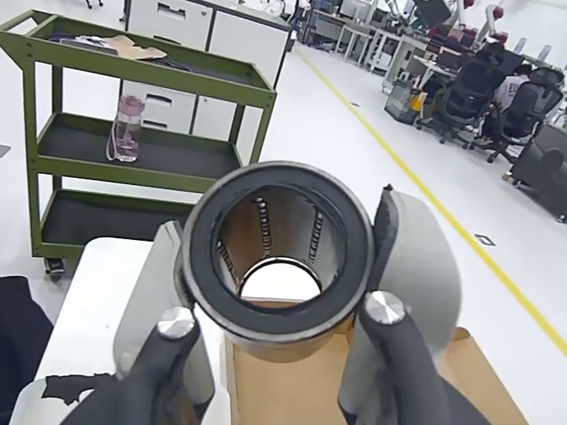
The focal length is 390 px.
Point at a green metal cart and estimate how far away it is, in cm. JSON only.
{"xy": [72, 144], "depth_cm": 123.0}
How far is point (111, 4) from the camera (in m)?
4.18
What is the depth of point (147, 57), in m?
1.15
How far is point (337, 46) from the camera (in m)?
5.67
